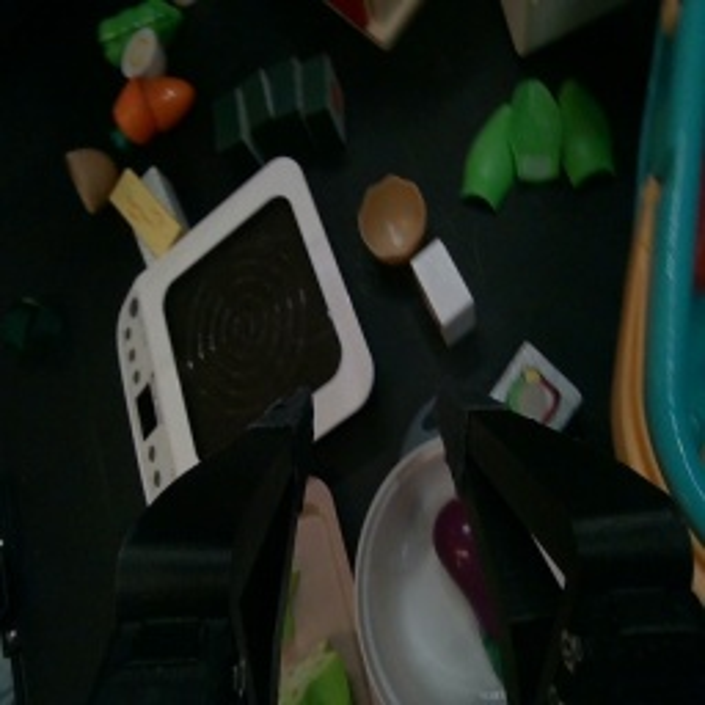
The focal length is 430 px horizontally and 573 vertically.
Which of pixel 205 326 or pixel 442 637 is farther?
pixel 205 326

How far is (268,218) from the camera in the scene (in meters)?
0.308

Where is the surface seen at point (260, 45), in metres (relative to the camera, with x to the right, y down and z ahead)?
(-0.084, -0.213, 0.395)

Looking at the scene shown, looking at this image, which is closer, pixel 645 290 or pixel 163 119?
pixel 645 290

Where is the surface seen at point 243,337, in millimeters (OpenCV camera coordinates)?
(-74, -9, 297)

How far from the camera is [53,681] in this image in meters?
0.326

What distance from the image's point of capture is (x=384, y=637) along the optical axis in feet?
0.766

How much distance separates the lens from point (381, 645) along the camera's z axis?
0.755ft

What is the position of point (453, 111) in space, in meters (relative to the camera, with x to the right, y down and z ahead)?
(0.074, -0.133, 0.314)

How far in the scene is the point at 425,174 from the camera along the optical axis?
311 mm

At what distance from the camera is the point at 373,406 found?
0.959 ft

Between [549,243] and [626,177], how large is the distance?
0.180 feet

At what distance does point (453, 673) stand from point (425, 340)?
149mm

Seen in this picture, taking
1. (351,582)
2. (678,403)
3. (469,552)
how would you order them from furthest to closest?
(351,582) → (469,552) → (678,403)

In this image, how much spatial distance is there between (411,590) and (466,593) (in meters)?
0.036

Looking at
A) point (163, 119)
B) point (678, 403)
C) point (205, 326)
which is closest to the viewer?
point (678, 403)

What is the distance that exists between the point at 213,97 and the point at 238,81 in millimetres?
27

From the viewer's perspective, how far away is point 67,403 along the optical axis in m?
0.383

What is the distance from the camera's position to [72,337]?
0.398 meters

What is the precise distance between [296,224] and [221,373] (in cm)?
9.3

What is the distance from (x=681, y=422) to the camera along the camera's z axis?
0.419 feet

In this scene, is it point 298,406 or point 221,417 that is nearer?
point 298,406

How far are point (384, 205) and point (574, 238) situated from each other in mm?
122
